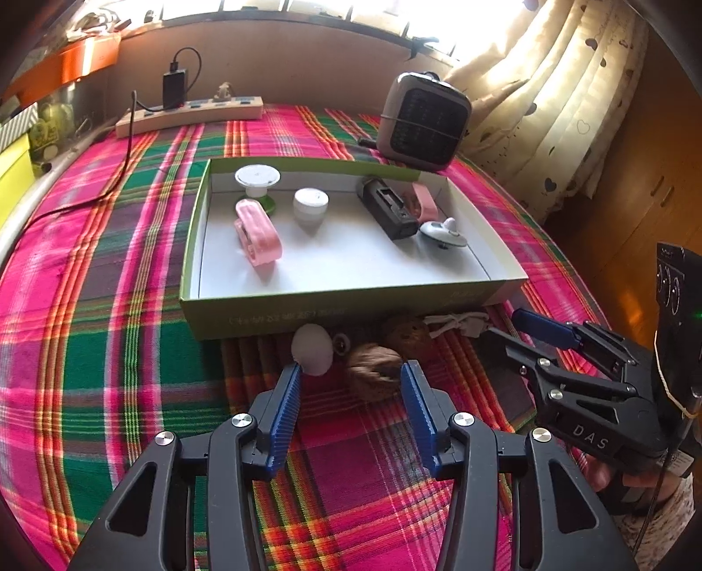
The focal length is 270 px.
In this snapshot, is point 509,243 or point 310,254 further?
point 509,243

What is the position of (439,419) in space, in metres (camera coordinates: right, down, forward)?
(0.029, 0.039, 0.078)

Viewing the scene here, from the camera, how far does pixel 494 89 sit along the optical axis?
0.424 metres

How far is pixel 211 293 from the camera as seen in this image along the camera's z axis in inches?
5.71

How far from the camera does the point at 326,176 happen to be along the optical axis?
22.5cm

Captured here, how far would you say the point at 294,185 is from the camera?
22.3 centimetres

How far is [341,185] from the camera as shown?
237 mm

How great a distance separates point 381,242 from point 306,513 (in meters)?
0.193

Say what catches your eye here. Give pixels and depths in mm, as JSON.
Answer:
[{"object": "small round white tub", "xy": [310, 204], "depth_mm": 191}, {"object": "pink clip", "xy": [259, 237], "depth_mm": 153}, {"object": "black boxy gadget", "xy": [386, 209], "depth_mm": 217}]

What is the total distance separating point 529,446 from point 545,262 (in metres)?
0.336

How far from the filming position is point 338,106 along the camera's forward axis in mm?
508

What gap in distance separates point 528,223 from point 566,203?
2.240ft

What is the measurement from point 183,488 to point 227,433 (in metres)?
0.024

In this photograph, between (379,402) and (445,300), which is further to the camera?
(445,300)

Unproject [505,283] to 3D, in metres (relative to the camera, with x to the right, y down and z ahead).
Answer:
(0.115, -0.011, 0.178)

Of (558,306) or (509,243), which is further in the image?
(509,243)

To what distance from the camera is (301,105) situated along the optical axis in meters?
0.484

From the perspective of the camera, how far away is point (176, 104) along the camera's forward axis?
276mm
